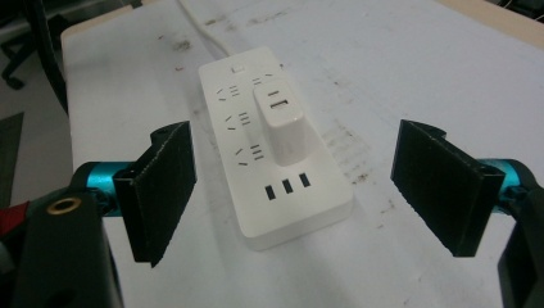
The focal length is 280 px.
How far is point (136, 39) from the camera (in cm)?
44.2
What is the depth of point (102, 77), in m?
0.391
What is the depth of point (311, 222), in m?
0.203
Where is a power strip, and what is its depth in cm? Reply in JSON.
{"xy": [291, 193], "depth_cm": 20.8}
